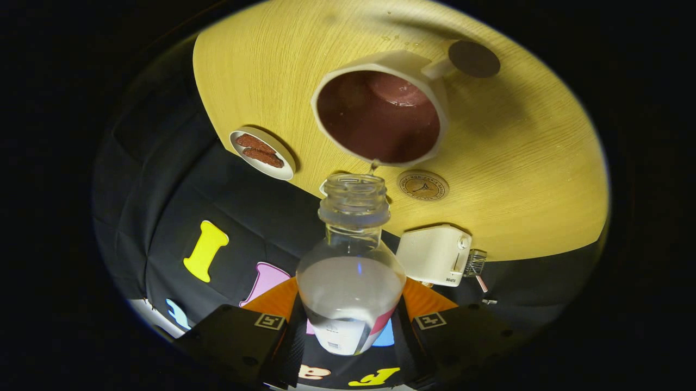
- At which pixel can you see a round wooden coaster, and how far away, in cm? It may not be in the frame, in which case answer "none".
- (422, 185), 28.5 centimeters
- Measure the straight-line distance from point (341, 153) to point (268, 133). In cm, please.
- The distance is about 16.7 centimeters.
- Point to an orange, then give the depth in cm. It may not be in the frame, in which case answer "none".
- none
- How much farther from the camera is point (310, 222) than point (453, 111), in cm?
- 50.5 centimeters farther.
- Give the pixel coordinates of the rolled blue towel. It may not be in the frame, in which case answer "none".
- none
